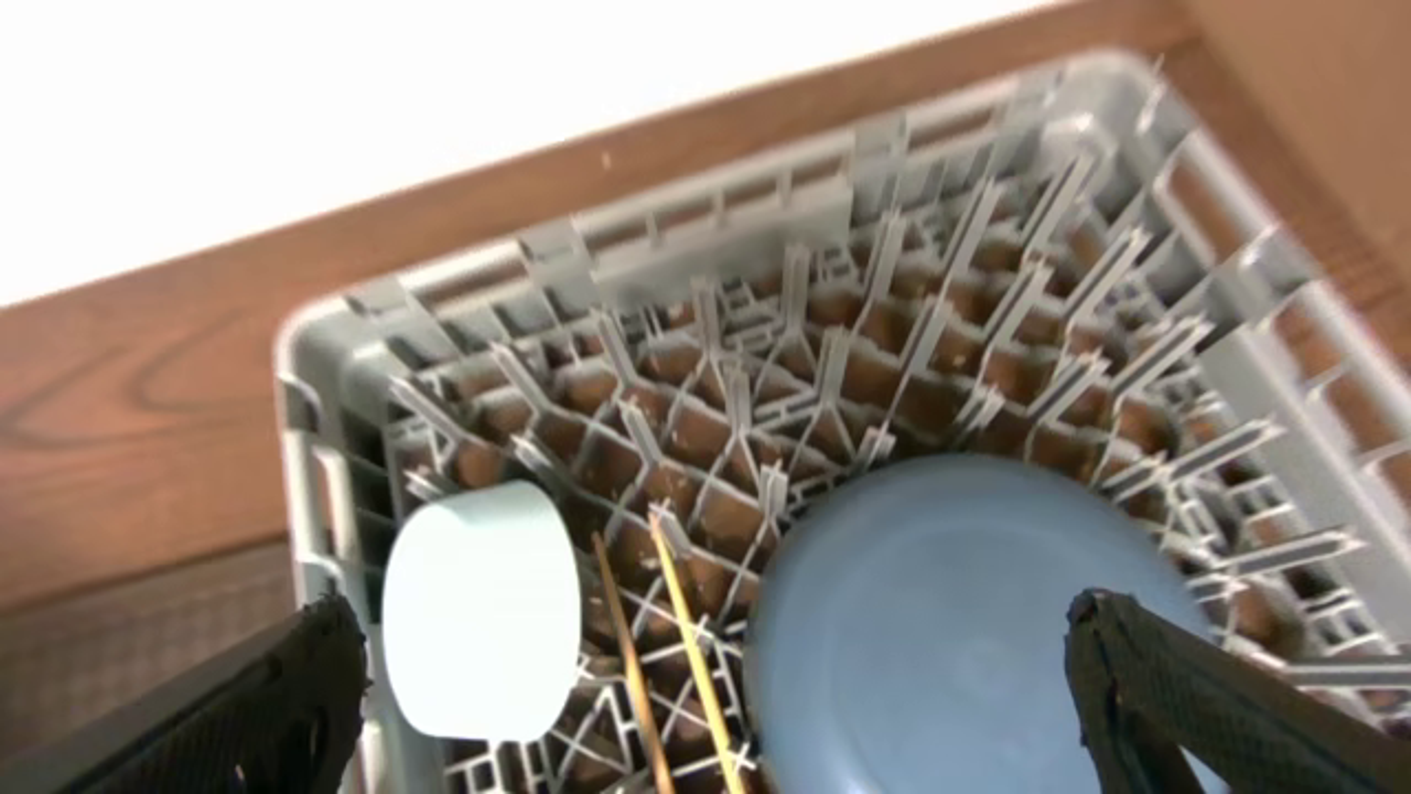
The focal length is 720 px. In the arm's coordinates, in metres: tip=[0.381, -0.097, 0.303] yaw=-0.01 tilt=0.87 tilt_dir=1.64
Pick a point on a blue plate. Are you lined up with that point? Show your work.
Blue plate: pixel (929, 574)
Spot straight below the gripper: (752, 706)
Error right in the image ≈ 0.074 m
Error up in the image ≈ 0.049 m
Image right, in the arm's axes = (cos(yaw), sin(yaw)) = (cos(-0.01), sin(-0.01)) = (1.000, -0.010)
Image up, in the arm's axes = (-sin(yaw), cos(yaw)) = (0.010, 1.000)
Move = error right · image right + error up · image up = 0.074 · (1.000, -0.010) + 0.049 · (0.010, 1.000) = (0.074, 0.048) m
New position = tip + move = (0.381, -0.097) + (0.074, 0.048) = (0.455, -0.049) m
Length of the move = √(0.074² + 0.048²) = 0.088 m
Lined up (within 0.02 m)? 0.088 ≥ 0.02, so no
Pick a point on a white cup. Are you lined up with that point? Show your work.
White cup: pixel (481, 598)
Spot straight below the gripper: (752, 706)
Error right in the image ≈ -0.108 m
Error up in the image ≈ 0.039 m
Image right, in the arm's axes = (cos(yaw), sin(yaw)) = (cos(-0.01), sin(-0.01)) = (1.000, -0.010)
Image up, in the arm's axes = (-sin(yaw), cos(yaw)) = (0.010, 1.000)
Move = error right · image right + error up · image up = -0.108 · (1.000, -0.010) + 0.039 · (0.010, 1.000) = (-0.108, 0.040) m
New position = tip + move = (0.381, -0.097) + (-0.108, 0.040) = (0.273, -0.057) m
Length of the move = √((-0.108)² + 0.040²) = 0.115 m
Lined up (within 0.02 m)? 0.115 ≥ 0.02, so no
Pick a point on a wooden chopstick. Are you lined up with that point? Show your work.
Wooden chopstick: pixel (600, 548)
Spot straight below the gripper: (752, 706)
Error right in the image ≈ -0.082 m
Error up in the image ≈ 0.080 m
Image right, in the arm's axes = (cos(yaw), sin(yaw)) = (cos(-0.01), sin(-0.01)) = (1.000, -0.010)
Image up, in the arm's axes = (-sin(yaw), cos(yaw)) = (0.010, 1.000)
Move = error right · image right + error up · image up = -0.082 · (1.000, -0.010) + 0.080 · (0.010, 1.000) = (-0.081, 0.081) m
New position = tip + move = (0.381, -0.097) + (-0.081, 0.081) = (0.300, -0.016) m
Length of the move = √((-0.081)² + 0.081²) = 0.115 m
Lined up (within 0.02 m)? 0.115 ≥ 0.02, so no
